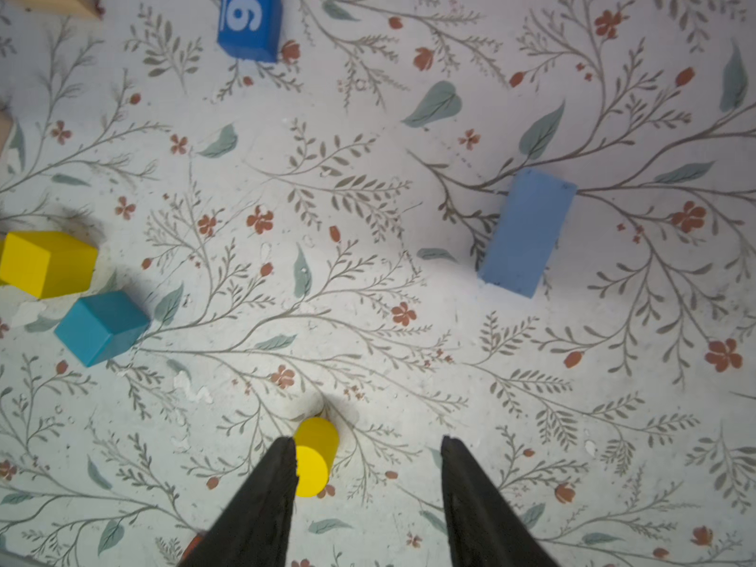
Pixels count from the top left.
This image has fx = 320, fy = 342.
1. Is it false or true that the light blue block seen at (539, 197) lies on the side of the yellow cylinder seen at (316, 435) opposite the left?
true
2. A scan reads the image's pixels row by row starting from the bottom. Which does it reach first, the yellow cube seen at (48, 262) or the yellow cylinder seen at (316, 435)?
the yellow cylinder
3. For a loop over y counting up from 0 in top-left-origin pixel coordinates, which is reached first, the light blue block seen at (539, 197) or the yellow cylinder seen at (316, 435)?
the light blue block
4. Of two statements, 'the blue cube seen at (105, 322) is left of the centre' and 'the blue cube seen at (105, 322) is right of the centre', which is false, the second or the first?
the second
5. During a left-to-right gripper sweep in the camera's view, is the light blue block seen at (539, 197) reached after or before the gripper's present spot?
after
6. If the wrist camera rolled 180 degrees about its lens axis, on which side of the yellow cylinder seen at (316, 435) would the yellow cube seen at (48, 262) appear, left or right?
right
